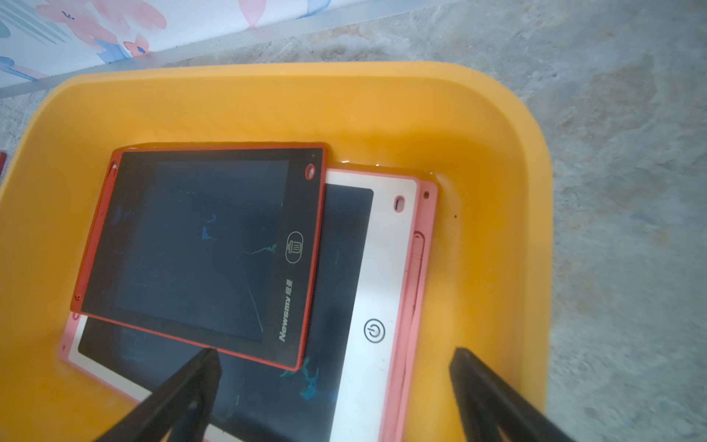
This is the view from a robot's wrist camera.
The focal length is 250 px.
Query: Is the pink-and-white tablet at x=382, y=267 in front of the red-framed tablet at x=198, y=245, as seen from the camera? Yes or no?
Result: Yes
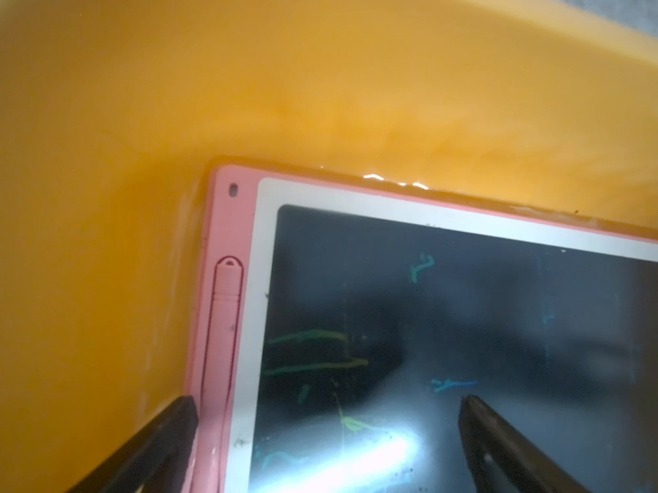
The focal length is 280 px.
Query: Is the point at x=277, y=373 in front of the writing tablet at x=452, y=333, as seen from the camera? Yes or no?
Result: Yes
